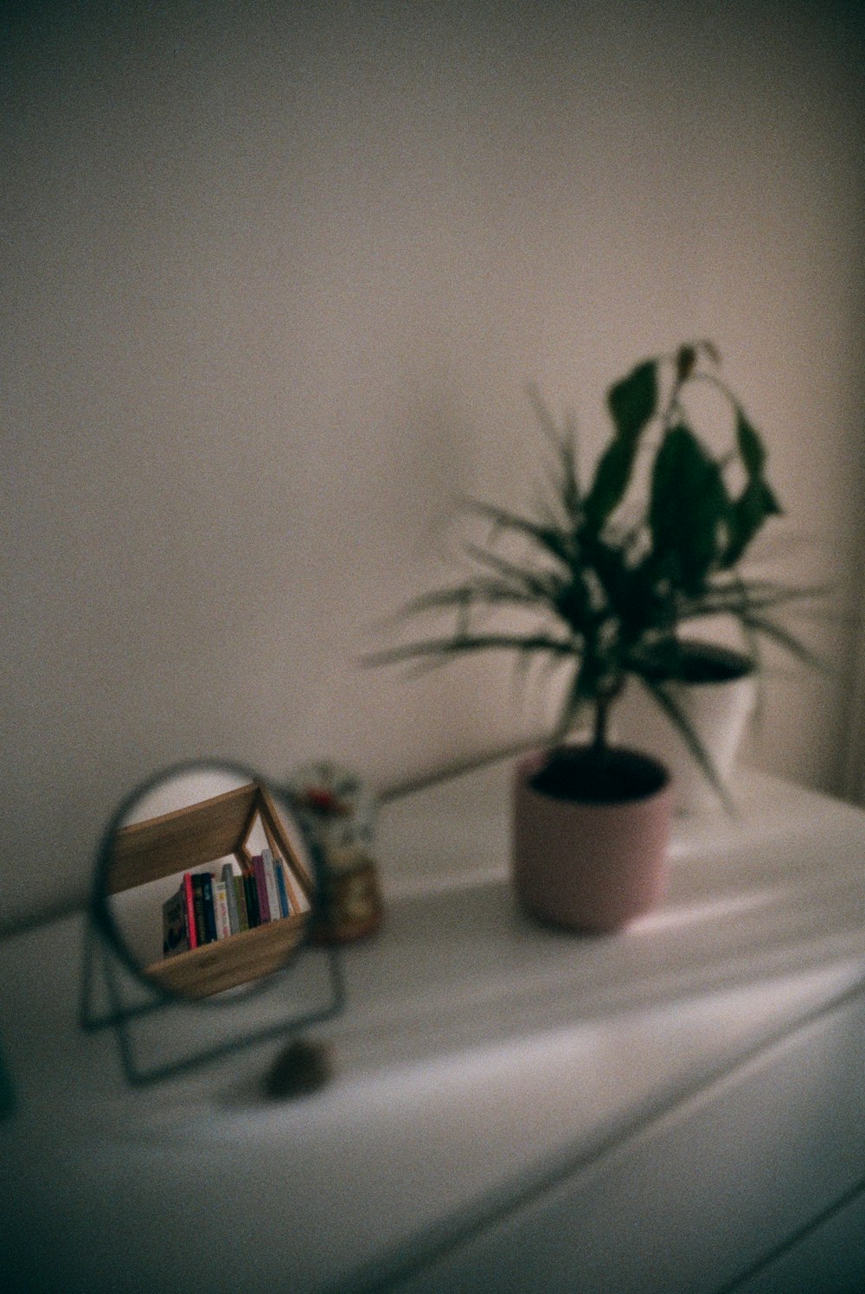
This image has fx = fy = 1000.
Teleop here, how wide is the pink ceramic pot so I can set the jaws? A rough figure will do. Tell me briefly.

Looks like 0.12 meters.

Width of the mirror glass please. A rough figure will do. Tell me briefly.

0.16 meters, roughly.

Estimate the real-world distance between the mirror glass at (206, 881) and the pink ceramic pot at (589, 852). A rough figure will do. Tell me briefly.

Roughly 0.29 meters.

